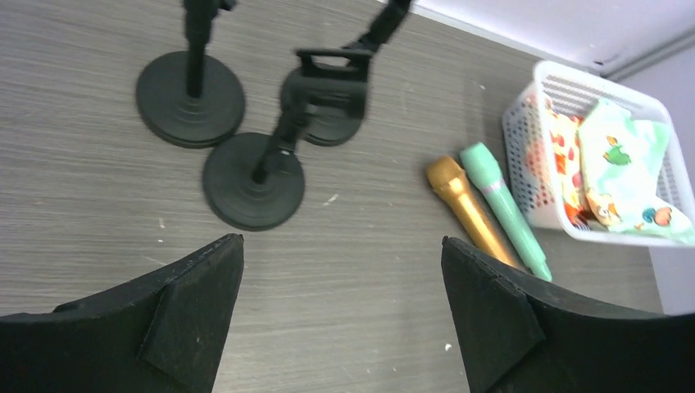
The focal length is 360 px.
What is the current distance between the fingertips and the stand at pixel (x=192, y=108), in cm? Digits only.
29.6
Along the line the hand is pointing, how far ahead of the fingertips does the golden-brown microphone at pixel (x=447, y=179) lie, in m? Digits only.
0.235
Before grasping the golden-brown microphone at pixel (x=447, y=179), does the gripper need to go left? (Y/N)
N.
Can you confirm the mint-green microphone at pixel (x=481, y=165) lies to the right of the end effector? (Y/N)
Y.
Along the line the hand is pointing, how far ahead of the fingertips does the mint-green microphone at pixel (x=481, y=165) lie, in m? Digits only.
0.275
